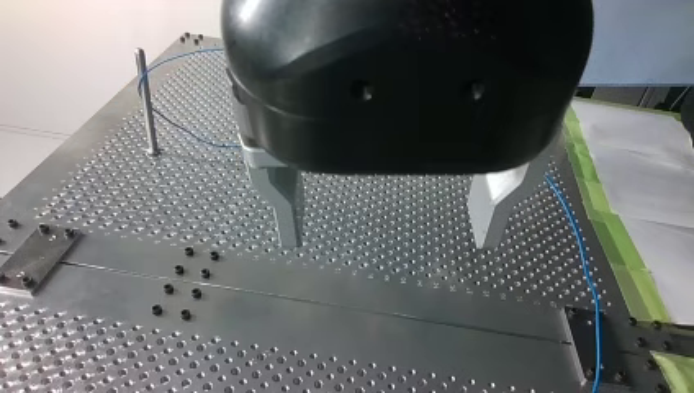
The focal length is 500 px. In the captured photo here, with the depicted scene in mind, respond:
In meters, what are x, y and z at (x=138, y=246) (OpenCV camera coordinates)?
(-0.253, 0.041, 0.589)

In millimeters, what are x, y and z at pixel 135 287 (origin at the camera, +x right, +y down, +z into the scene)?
(-236, 82, 541)

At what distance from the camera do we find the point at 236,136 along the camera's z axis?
2.647 feet

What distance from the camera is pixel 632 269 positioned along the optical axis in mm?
661

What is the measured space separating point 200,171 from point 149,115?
0.103 metres

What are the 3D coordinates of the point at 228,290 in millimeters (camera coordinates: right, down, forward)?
(-138, 87, 552)

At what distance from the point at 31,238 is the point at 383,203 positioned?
17.22 inches

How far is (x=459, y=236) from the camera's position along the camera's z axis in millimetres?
673

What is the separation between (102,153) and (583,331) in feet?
2.235

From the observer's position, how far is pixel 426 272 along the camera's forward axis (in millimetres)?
611

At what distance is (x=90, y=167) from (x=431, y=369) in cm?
53.3

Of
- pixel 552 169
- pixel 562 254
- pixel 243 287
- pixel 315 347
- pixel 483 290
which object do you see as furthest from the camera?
pixel 552 169

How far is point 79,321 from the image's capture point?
0.498 metres

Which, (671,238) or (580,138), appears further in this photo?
(580,138)

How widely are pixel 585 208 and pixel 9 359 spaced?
0.749 m

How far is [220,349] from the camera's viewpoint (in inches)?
19.45

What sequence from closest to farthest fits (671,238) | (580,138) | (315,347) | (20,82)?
(315,347) → (671,238) → (580,138) → (20,82)

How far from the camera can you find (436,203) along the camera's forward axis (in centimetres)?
72.5

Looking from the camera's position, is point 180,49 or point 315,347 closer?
point 315,347

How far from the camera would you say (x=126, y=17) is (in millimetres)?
1544

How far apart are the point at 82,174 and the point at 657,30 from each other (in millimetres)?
1199

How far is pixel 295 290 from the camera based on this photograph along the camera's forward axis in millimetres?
564

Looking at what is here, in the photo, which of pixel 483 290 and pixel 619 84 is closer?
pixel 483 290
